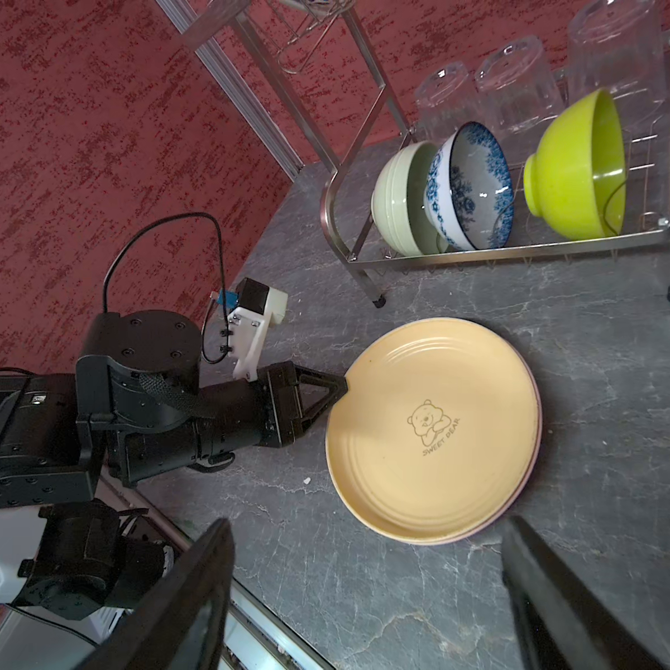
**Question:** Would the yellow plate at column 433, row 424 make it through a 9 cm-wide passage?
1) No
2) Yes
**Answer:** 1)

